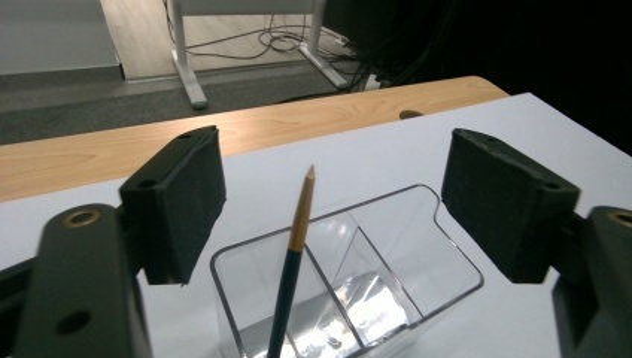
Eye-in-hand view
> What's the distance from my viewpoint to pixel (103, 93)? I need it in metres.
1.40 metres.
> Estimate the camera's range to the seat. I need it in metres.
I can't see the seat here.
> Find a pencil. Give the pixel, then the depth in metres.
(292, 261), 0.15 metres
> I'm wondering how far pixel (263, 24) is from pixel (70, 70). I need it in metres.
1.25 metres.
